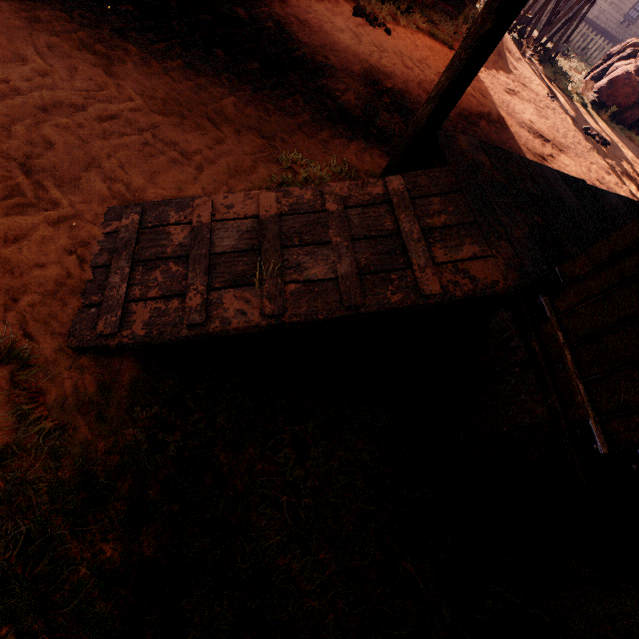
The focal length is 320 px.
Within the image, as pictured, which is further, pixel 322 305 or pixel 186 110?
pixel 186 110

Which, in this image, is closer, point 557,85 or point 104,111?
point 104,111

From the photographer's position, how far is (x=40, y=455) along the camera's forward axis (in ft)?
4.77

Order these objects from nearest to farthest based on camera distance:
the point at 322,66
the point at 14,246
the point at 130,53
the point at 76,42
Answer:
the point at 14,246 → the point at 76,42 → the point at 130,53 → the point at 322,66

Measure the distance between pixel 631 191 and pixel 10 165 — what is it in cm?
1107

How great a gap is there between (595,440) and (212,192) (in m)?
2.86

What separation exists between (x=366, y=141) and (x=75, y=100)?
2.98 metres

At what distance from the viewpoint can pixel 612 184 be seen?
7203 mm

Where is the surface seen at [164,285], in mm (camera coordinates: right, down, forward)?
(-912, -202, 1876)

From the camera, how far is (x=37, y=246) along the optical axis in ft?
6.22

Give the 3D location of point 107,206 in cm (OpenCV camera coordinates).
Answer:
(-147, -78, 221)

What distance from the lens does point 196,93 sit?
3.21 meters

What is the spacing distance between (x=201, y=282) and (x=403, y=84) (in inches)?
223

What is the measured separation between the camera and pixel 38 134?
229 cm

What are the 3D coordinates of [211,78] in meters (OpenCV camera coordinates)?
(-1.15, -2.57, 3.41)

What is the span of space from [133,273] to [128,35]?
10.0 feet

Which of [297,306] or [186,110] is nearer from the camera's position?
[297,306]

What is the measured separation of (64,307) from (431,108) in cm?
266

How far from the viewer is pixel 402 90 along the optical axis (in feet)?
17.4

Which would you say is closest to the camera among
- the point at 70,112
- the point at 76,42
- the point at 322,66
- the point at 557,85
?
the point at 70,112

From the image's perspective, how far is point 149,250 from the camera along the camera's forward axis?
2.00m

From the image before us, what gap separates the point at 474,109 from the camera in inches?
244

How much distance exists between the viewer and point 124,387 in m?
1.72
